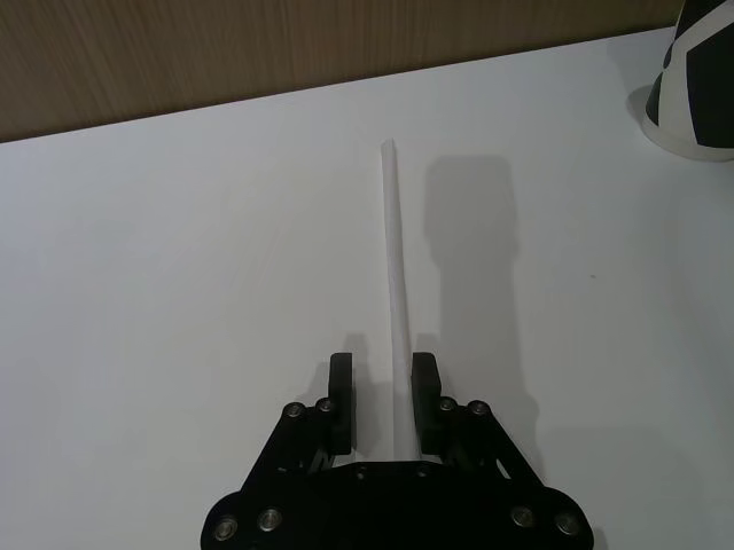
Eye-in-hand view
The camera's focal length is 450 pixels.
Tell me if the point at 602,54 is nearer to the camera than 60 cm. (yes/no)
yes

Is the point at 120,327 or is the point at 273,499 the farther one from the camera?
the point at 120,327

does the point at 545,293 sit closer to the lens than the point at 93,31 does
(yes/no)
yes

Tell me how far into the scene the point at 193,512 sits, measured from the camera. Give it in cm. Roughly is fine.
about 15 cm

From the camera, how far is the point at 289,69 (cm)? Roughly is fine.
about 32 cm

Could you tell me how far apart the point at 545,293 and the point at 602,54 really are (cm)? Roughly is fine.
about 28 cm

